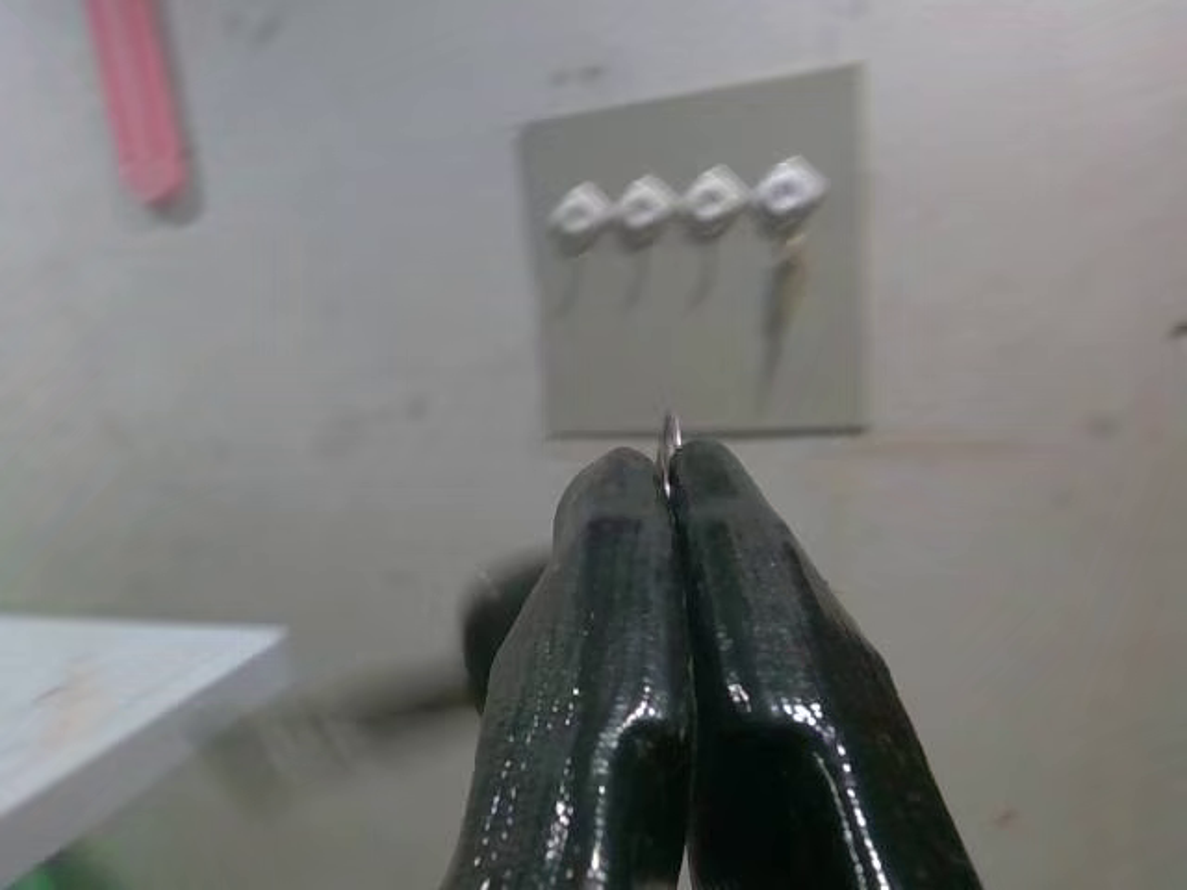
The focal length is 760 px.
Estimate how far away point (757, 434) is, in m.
0.67
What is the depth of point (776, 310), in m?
0.64
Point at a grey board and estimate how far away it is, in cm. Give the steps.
Position in the image: (700, 280)
Opposite edges: (532, 259), (862, 249)
Apparent size = √((862 - 532)² + (259 - 249)²) = 330 px
Physical size ≈ 29.3 cm
Depth = focal length · physical size / apparent size = 760 · 29.3 / 330 = 67.5 cm
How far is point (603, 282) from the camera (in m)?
0.69
